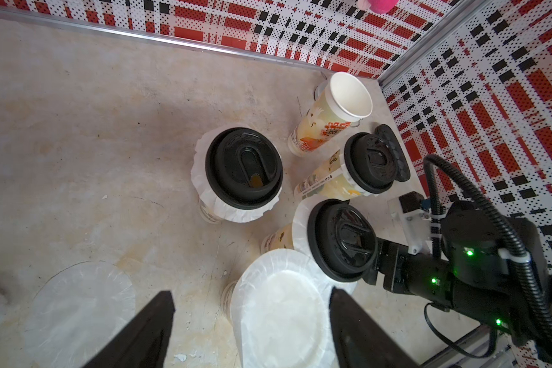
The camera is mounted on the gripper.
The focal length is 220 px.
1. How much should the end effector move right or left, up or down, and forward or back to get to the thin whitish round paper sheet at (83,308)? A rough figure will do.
221 mm to the left; 181 mm down; 118 mm forward
